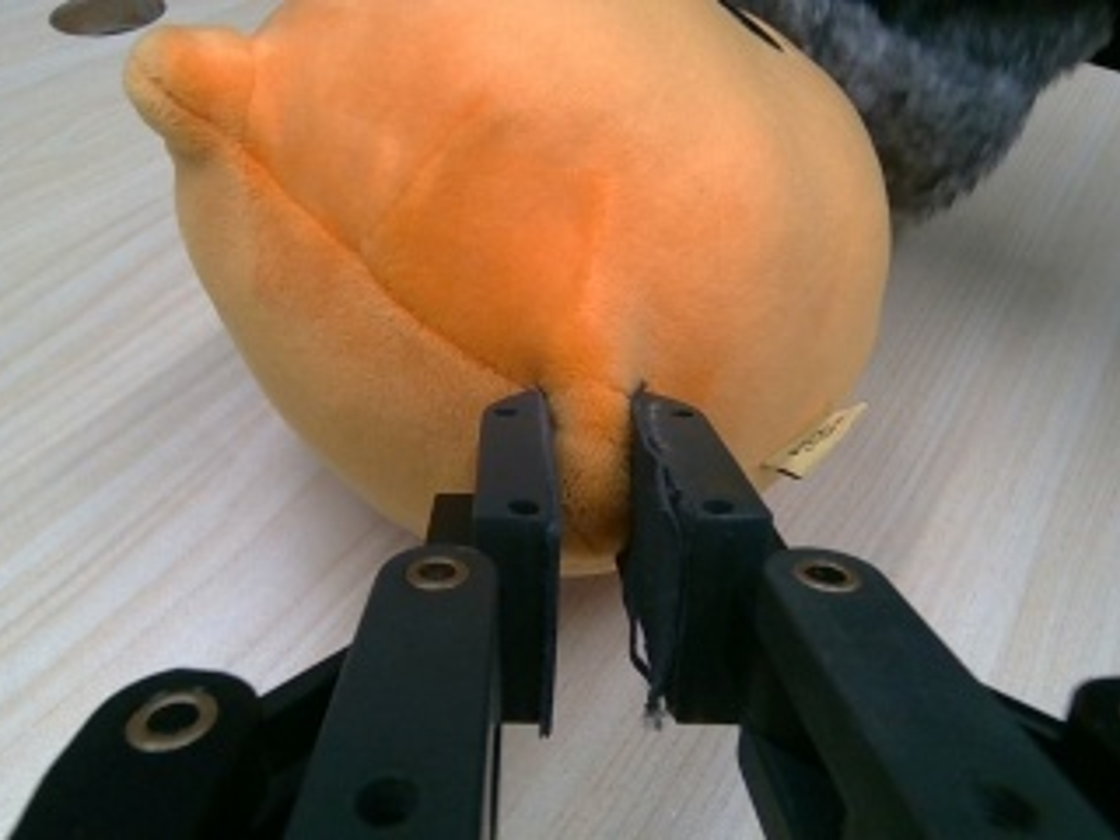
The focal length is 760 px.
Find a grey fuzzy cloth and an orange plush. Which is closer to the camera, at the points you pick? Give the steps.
Grey fuzzy cloth: pixel (939, 64), depth ≈ 17.3 cm
Orange plush: pixel (523, 194), depth ≈ 11.4 cm
Compare the depths: 11.4 < 17.3
Closer: orange plush
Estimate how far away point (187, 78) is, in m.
0.10
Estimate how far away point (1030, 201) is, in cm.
26.8
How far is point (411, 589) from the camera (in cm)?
6.8
